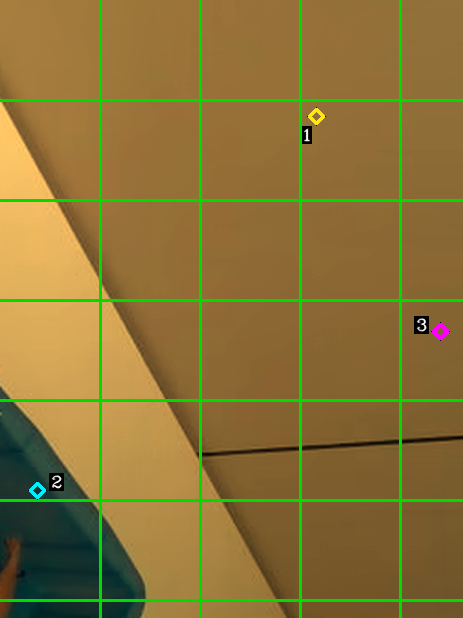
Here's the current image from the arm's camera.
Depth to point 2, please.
13.7 inches
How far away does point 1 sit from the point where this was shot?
16.0 inches
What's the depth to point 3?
18.2 inches
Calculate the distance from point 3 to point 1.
6.1 inches
